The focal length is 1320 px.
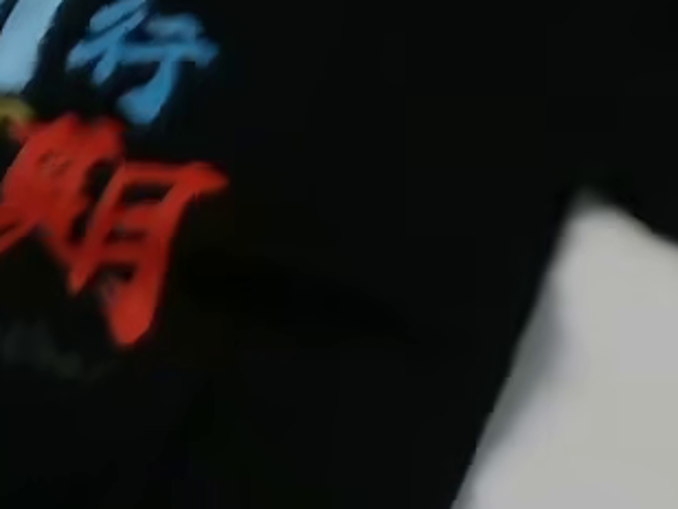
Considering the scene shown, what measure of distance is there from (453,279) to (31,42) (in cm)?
16.2

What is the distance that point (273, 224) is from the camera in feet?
1.41

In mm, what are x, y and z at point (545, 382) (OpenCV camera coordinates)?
(65, 40, 413)

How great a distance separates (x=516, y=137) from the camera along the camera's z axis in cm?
44.1

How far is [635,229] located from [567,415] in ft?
0.22

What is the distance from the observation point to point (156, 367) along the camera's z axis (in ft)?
1.36

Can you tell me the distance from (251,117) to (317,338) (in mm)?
80

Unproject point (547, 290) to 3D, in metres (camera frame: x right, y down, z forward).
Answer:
(0.067, 0.012, 0.424)

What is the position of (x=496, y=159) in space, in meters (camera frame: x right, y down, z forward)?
(0.052, -0.032, 0.438)

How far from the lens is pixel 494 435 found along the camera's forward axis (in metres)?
0.41

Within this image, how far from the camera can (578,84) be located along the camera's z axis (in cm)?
44.9

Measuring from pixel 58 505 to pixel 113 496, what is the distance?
0.053ft

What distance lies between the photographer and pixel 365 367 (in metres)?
0.41

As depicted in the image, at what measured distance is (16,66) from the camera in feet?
1.48

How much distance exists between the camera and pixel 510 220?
1.412 feet

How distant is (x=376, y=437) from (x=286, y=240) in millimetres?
71

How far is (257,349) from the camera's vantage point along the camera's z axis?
41.5cm

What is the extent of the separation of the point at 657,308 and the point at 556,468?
2.48 inches
